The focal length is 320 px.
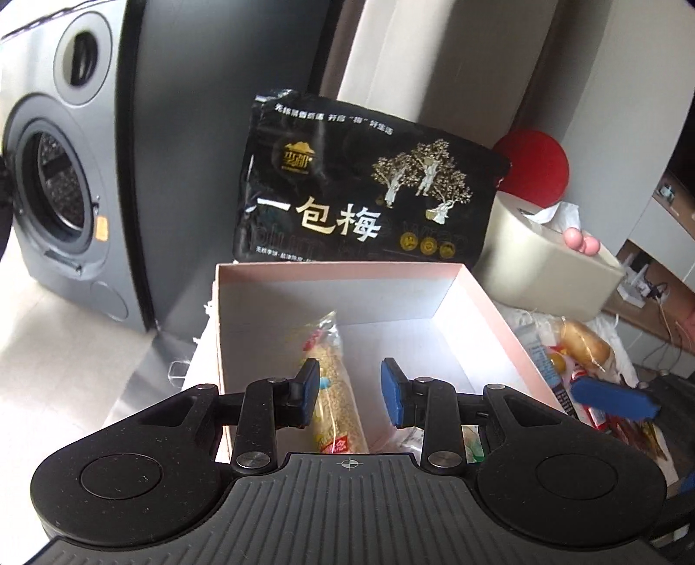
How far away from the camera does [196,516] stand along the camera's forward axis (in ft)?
0.138

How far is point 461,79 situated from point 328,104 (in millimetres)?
545

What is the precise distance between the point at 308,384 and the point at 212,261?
1.901 feet

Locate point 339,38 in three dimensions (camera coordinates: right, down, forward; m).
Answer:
(-0.010, -0.286, 0.296)

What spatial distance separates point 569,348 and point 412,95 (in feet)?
1.077

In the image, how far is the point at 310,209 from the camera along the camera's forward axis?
279 mm

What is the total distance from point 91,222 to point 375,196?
665mm

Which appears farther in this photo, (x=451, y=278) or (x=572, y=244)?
(x=572, y=244)

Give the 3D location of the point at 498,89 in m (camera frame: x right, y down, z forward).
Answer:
(0.350, -0.457, 0.596)

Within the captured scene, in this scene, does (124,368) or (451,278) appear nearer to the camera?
(451,278)

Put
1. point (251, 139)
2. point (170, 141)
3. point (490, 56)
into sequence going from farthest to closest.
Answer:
point (490, 56) > point (170, 141) > point (251, 139)

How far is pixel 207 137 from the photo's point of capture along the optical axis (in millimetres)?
442

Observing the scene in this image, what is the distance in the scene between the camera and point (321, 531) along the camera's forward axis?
4.2 cm

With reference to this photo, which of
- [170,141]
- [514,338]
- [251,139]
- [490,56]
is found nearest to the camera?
[514,338]

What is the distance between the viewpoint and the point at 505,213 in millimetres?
328

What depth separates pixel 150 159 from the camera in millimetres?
482

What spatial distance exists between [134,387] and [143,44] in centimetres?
77.0

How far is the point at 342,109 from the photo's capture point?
9.19 inches

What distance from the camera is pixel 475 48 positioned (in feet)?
1.743

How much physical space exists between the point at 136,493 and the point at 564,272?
0.409m

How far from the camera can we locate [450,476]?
0.192ft

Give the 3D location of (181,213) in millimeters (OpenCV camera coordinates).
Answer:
(-316, -139, 549)

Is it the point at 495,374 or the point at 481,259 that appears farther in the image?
the point at 481,259
